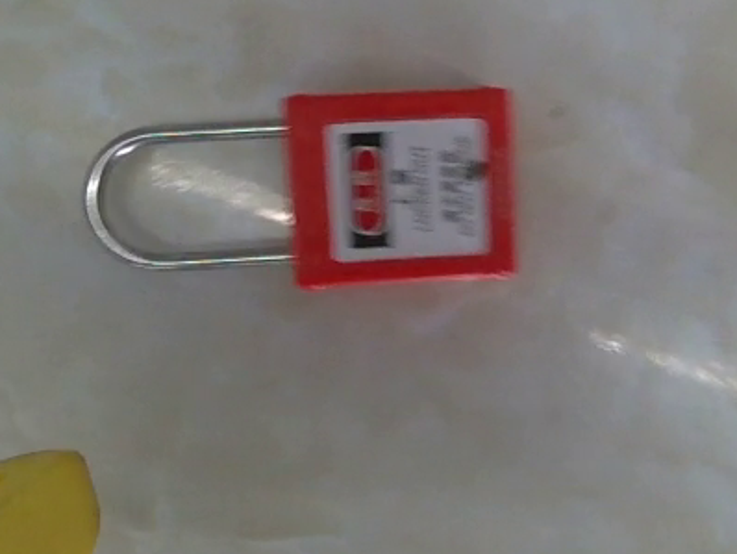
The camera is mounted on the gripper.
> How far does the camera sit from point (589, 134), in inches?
6.4
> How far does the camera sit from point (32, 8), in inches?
6.1
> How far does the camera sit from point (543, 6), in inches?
6.2
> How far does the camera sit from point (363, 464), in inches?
6.9
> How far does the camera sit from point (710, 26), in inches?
6.2
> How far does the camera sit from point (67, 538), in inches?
3.8
